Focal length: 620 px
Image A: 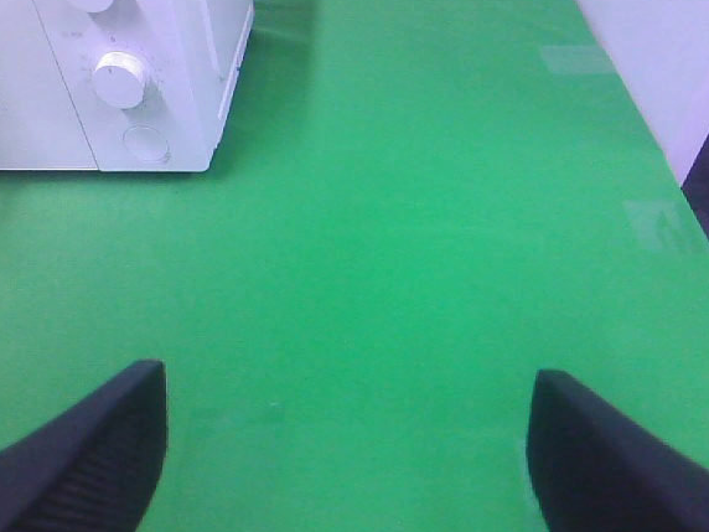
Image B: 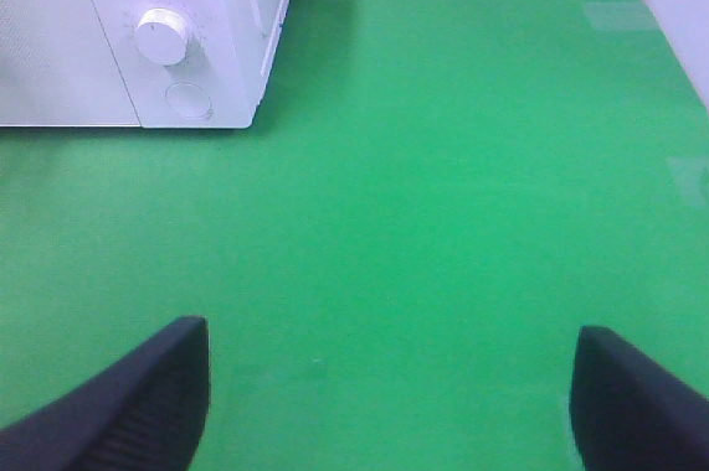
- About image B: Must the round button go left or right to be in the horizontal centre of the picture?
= right
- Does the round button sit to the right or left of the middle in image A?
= left
